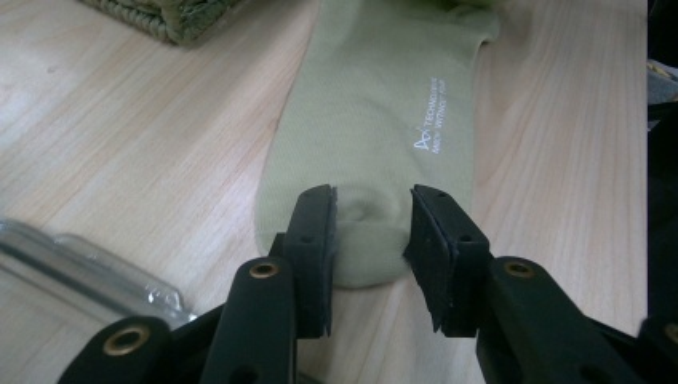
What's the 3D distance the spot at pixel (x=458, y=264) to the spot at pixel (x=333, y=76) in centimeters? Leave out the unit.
9.6
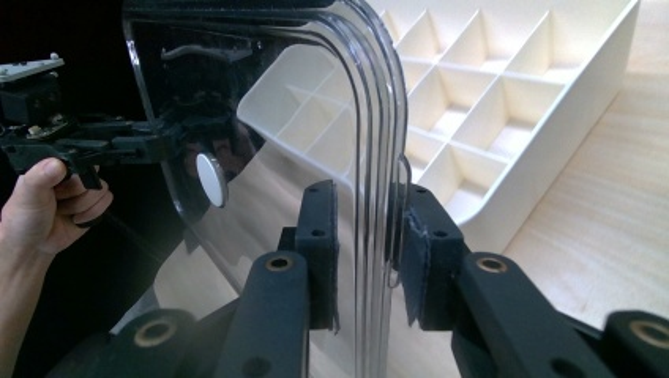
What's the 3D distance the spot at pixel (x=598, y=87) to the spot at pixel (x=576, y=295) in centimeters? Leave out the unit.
12.3
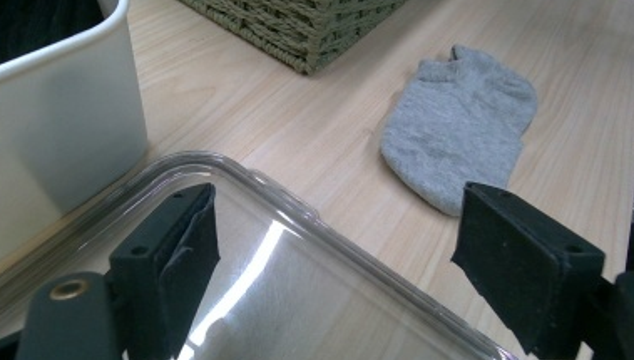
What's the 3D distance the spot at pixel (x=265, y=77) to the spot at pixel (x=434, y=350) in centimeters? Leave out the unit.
17.2
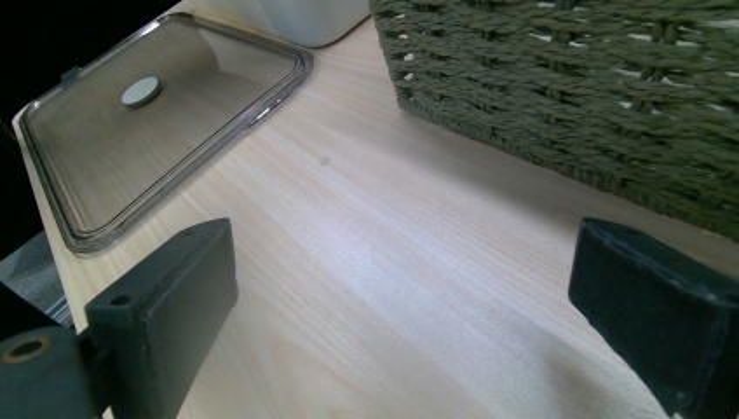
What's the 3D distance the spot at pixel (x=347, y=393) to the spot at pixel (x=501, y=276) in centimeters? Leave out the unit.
6.9
